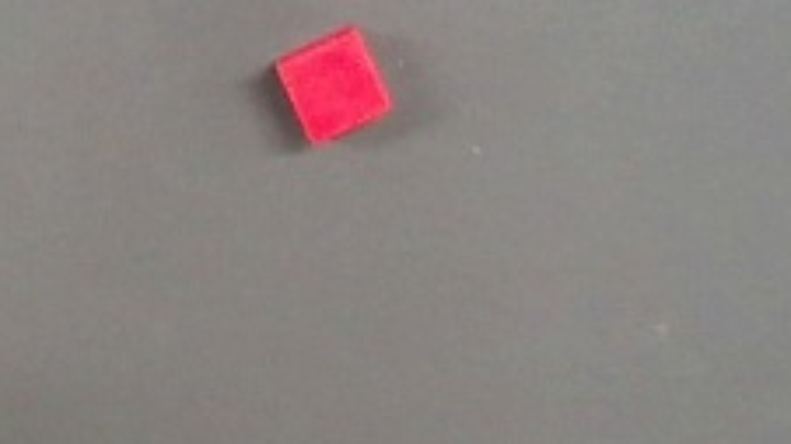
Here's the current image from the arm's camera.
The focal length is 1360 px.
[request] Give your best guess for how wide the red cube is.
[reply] 36 mm
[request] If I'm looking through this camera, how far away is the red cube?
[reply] 561 mm
